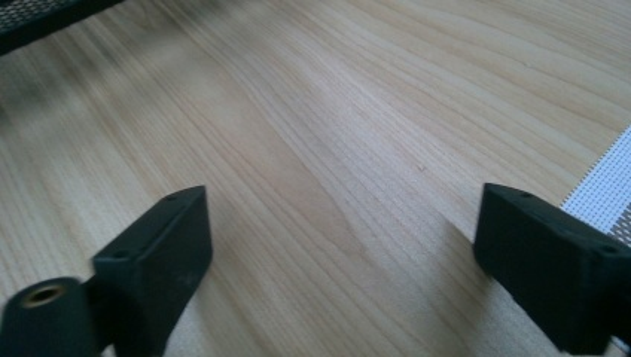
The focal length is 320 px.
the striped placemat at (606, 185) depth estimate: 110 mm
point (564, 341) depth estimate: 61 mm
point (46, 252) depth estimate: 100 mm
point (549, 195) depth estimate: 109 mm
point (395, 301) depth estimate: 93 mm
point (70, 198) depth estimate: 108 mm
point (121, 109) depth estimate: 127 mm
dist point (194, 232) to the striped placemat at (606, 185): 134 mm
